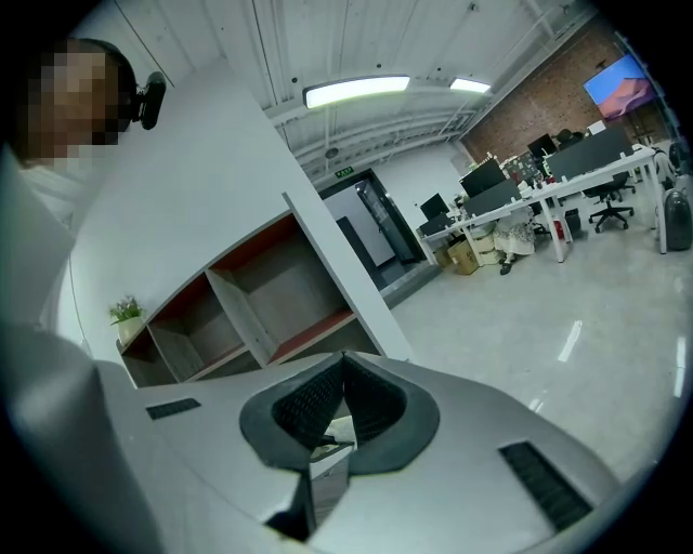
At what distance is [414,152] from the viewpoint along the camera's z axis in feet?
11.224

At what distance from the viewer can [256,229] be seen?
1.110ft

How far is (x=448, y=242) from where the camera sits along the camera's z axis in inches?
124.58

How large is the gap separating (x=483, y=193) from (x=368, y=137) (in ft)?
6.585

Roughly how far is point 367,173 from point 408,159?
1.148 m

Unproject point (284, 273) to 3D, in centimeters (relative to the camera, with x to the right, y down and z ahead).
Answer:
(-19.0, 0.0, 46.8)

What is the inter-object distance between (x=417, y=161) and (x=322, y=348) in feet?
15.076

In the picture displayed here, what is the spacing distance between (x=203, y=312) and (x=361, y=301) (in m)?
0.524

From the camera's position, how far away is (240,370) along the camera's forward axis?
0.420 m

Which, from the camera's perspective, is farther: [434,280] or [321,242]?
[434,280]

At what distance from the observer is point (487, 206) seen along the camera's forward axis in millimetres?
1599

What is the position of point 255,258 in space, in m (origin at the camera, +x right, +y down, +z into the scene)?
(-0.283, -0.046, 0.458)

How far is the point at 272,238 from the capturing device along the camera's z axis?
0.412 metres

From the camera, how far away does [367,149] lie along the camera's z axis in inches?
116.59

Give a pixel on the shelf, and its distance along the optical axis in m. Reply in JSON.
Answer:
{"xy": [249, 304], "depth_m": 0.431}

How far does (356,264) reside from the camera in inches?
19.36

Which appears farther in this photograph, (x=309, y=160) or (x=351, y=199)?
(x=351, y=199)

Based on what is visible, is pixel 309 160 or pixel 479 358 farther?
pixel 309 160
